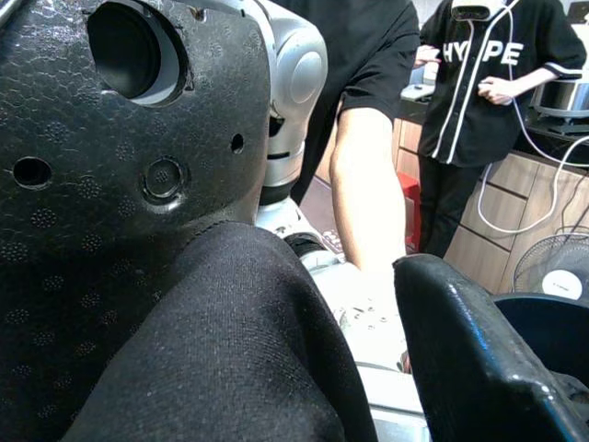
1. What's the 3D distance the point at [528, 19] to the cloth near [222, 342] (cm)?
136.9 cm
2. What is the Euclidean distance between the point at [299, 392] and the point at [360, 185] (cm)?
40.2 cm
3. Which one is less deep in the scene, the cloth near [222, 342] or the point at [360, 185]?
the cloth near [222, 342]
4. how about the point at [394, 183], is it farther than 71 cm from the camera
no
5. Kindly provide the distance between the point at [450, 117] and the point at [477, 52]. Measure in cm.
20.7 cm
